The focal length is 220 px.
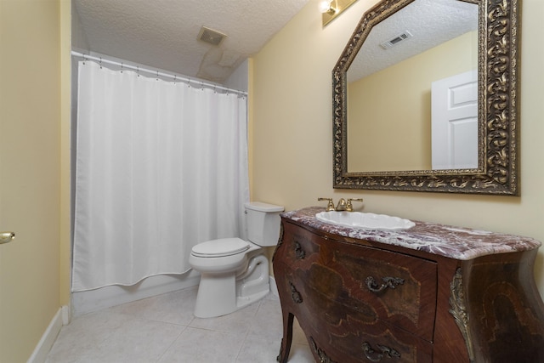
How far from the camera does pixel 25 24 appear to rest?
102cm

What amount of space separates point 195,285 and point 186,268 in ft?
0.71

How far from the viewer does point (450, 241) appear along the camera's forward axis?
0.65m

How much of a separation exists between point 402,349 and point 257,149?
188 centimetres

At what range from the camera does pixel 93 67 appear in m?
1.64

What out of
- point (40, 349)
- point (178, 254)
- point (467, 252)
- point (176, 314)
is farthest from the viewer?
point (178, 254)

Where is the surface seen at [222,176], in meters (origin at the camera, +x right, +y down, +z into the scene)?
(-0.48, -0.05, 2.17)

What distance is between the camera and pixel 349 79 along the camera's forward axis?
1.33 metres

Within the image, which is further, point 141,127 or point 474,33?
point 141,127

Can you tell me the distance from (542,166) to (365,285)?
0.68 metres

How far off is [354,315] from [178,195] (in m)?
1.66

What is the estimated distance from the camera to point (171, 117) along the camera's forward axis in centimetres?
193

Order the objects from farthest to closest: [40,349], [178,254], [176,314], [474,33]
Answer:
[178,254] → [176,314] → [40,349] → [474,33]

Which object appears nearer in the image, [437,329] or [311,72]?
[437,329]

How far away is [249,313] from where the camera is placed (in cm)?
168

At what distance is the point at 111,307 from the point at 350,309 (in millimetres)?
1883

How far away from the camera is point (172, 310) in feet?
5.60

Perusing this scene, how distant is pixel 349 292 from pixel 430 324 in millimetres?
241

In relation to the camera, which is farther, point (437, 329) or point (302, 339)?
point (302, 339)

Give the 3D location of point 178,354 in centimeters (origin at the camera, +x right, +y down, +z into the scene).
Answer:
(-54, 98, 127)

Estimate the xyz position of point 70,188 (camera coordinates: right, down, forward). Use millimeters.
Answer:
(-1417, 48, 1567)

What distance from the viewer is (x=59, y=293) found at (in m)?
1.51

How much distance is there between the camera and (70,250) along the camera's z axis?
5.24ft
